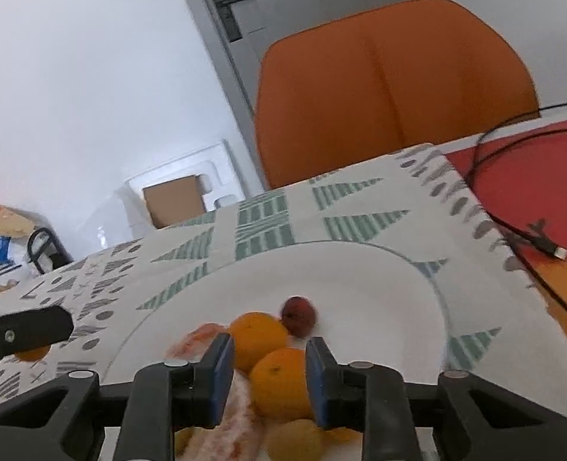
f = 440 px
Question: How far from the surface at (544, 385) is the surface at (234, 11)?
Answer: 62.5 in.

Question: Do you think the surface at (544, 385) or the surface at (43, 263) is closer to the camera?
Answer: The surface at (544, 385).

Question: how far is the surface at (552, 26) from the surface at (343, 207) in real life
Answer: 32.3 in.

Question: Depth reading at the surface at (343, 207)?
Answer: 16.1 in.

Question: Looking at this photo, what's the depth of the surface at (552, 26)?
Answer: 31.2 in.

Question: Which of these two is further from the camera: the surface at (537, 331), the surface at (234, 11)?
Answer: The surface at (234, 11).

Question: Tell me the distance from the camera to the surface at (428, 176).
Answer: 15.5 in.

